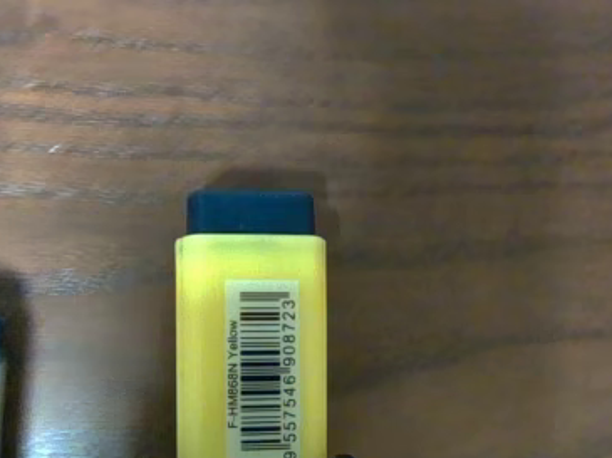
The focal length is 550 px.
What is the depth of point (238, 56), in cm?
10.5
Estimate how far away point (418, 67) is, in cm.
10.7
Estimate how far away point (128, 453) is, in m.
0.102
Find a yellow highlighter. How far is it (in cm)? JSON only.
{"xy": [250, 254], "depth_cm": 8.6}
